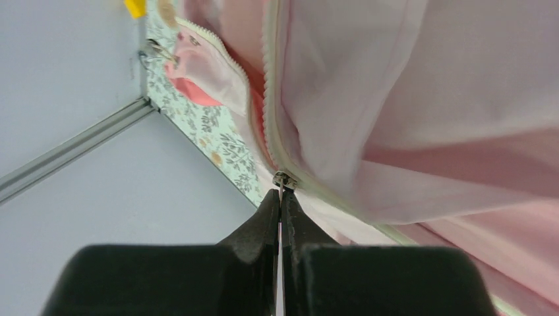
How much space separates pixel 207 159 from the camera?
2.161 feet

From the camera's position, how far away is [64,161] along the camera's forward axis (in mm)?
535

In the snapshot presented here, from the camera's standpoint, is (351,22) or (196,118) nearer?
(351,22)

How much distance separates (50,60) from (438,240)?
496 mm

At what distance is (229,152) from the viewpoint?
0.49 meters

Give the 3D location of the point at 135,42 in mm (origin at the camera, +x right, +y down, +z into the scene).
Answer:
(-241, -196, 465)

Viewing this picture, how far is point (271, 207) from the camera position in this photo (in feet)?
0.38

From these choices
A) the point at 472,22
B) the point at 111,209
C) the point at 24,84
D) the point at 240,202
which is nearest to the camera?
the point at 472,22

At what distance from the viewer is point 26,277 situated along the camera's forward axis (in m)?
0.46

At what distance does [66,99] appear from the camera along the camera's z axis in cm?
44.9

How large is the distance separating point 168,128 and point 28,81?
0.29 meters

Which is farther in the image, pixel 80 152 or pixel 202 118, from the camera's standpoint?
pixel 80 152

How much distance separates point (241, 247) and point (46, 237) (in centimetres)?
58.4

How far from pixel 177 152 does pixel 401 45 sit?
0.56m

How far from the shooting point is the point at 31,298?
1.487 feet

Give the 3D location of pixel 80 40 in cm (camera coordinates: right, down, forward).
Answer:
(-27.4, -16.4, 38.2)

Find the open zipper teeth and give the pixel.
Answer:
(267, 85)

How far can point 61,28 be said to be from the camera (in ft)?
1.14
